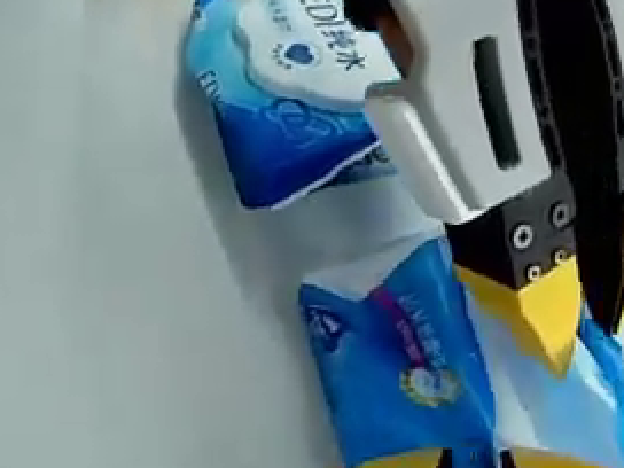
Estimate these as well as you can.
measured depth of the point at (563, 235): 3.9 in
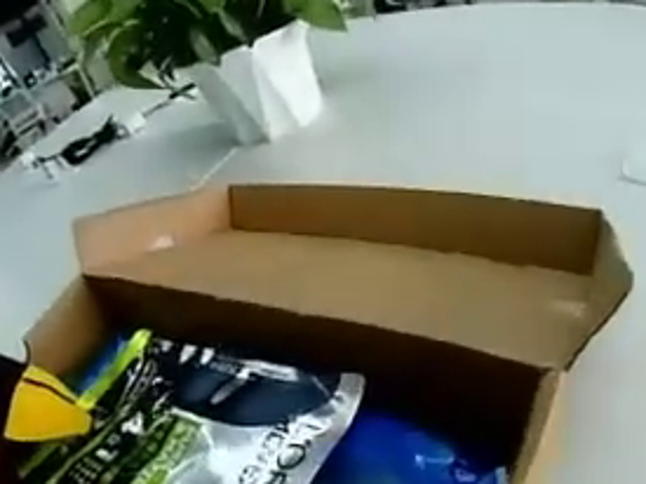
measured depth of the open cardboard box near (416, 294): 9.0 in
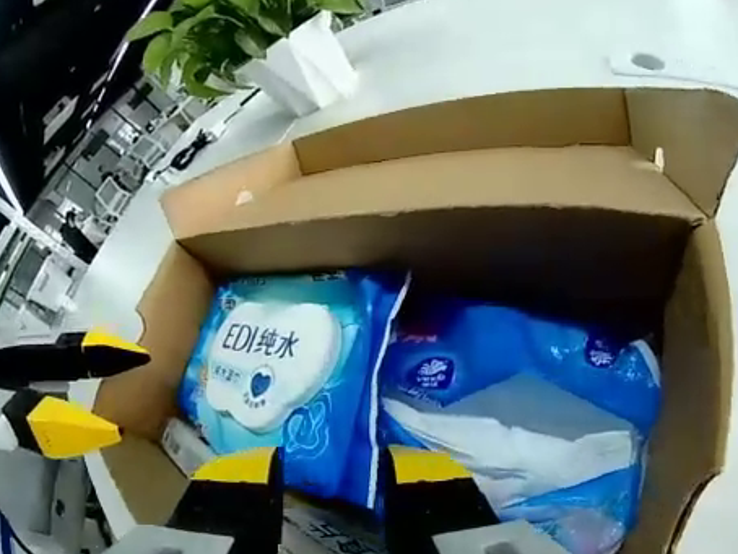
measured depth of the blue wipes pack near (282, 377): 6.2 in
